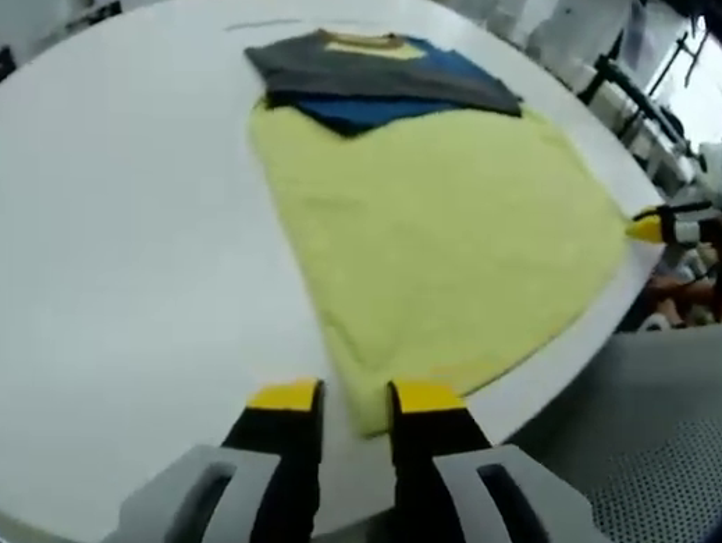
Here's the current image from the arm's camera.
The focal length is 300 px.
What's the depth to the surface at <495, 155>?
23.4 cm
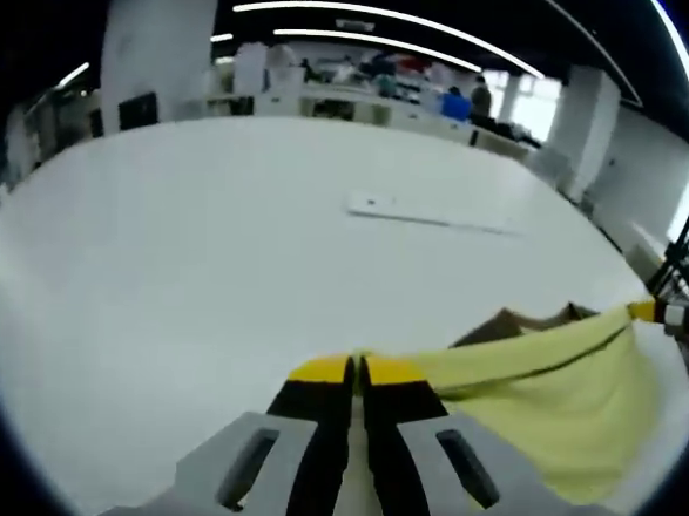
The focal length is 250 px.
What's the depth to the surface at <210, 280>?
18.3 cm
